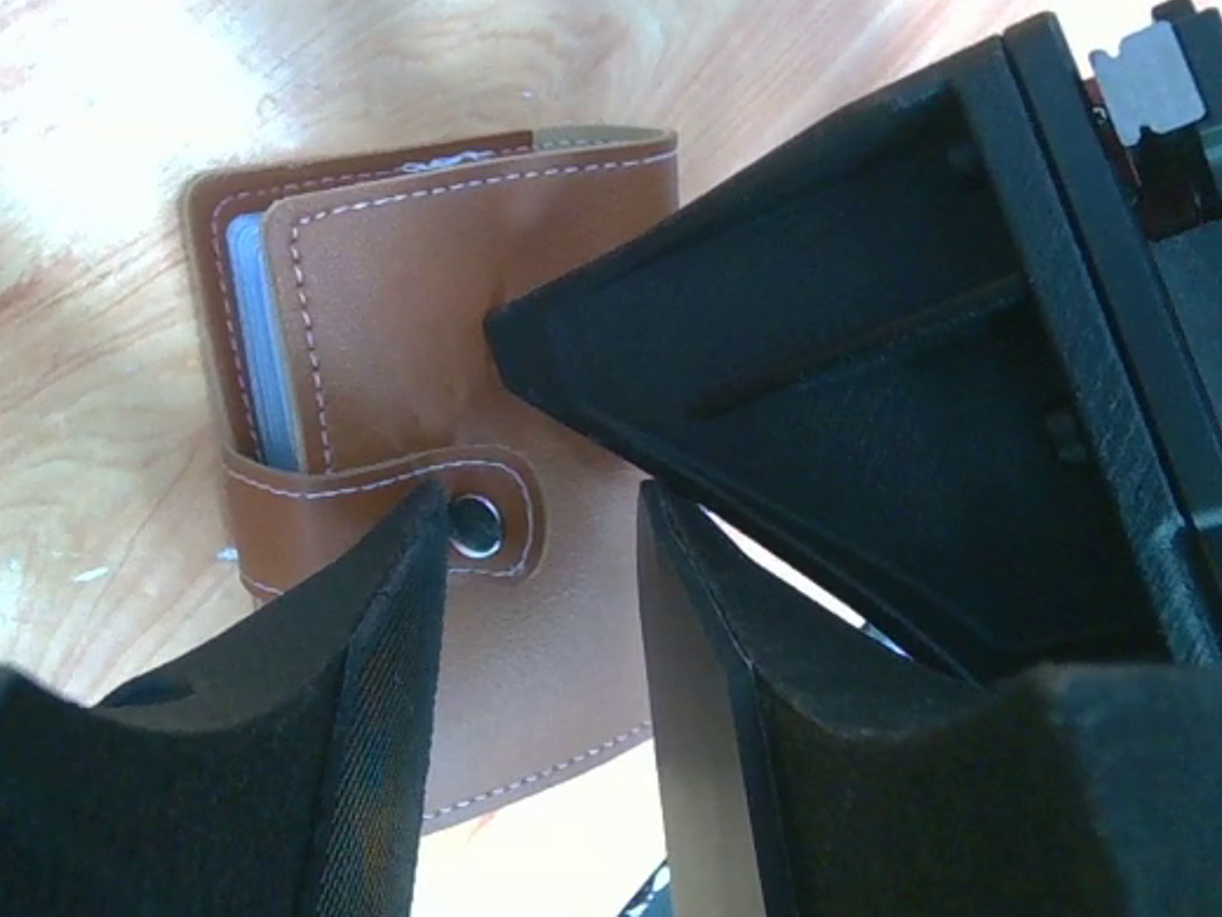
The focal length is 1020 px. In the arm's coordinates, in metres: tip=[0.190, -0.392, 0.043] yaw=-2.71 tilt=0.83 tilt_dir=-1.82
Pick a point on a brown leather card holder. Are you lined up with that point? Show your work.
Brown leather card holder: pixel (363, 252)
Going straight down, the gripper lands at: (546, 488)
Gap right in the picture: about -0.024 m
Gap up in the picture: about 0.036 m
Picture right, in the arm's axes = (cos(yaw), sin(yaw)) = (cos(-2.71), sin(-2.71)) = (-0.908, -0.418)
Picture up, in the arm's axes = (-sin(yaw), cos(yaw)) = (0.418, -0.908)
Move = gap right * picture right + gap up * picture up = -0.024 * (-0.908, -0.418) + 0.036 * (0.418, -0.908) = (0.037, -0.023) m
New position = tip + move = (0.190, -0.392) + (0.037, -0.023) = (0.227, -0.415) m
Distance to move = sqrt(0.037^2 + (-0.023)^2) = 0.044 m
Lined up (within 0.02 m)? 0.044 >= 0.02, so no
